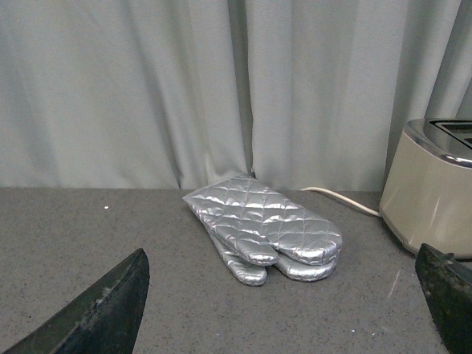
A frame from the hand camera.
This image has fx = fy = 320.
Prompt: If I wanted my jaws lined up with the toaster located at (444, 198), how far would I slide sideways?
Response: Right: 260 millimetres.

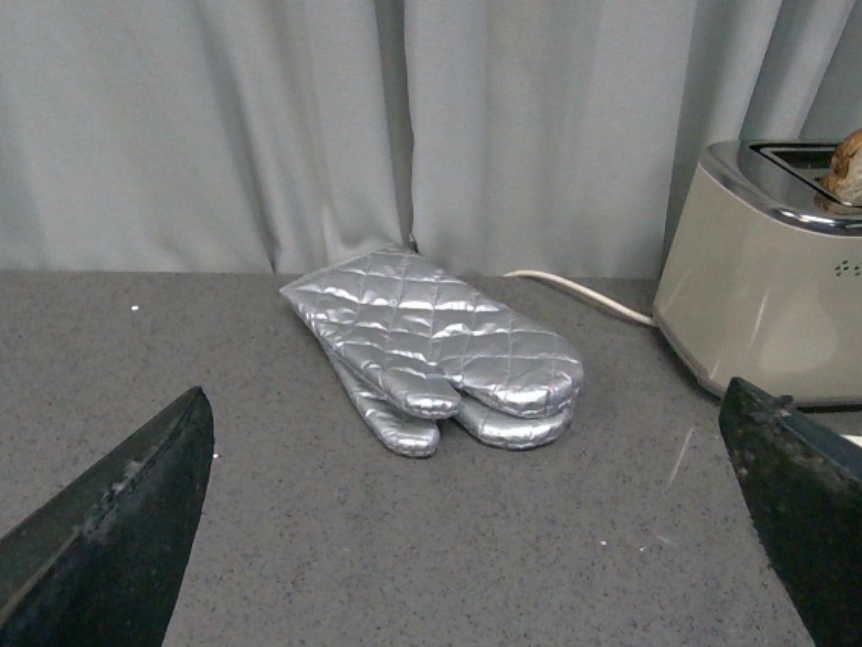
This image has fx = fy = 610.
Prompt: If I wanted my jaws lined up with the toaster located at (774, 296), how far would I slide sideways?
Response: Right: 261 millimetres.

